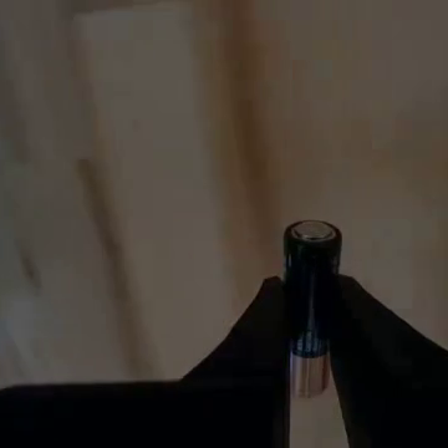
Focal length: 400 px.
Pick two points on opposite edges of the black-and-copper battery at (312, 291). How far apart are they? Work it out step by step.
True size ≈ 4.8 cm
Edge pixels: (312, 220), (312, 395)
Size in the image = 395 − 220 = 175 px
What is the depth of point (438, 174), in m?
0.148
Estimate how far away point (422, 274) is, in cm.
16.2
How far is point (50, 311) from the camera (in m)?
0.182
